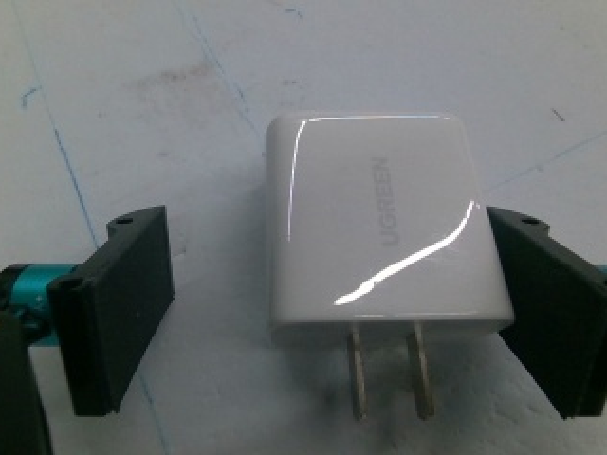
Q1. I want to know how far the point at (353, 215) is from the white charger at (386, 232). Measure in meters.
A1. 0.008 meters

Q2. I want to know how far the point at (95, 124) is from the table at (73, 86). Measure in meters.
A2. 0.019 meters

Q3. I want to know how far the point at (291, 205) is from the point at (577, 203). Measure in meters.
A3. 0.089 meters

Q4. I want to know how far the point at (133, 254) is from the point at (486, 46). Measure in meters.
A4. 0.141 meters

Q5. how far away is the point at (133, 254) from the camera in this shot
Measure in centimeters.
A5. 7.7 centimeters

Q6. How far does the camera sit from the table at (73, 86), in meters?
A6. 0.130 meters

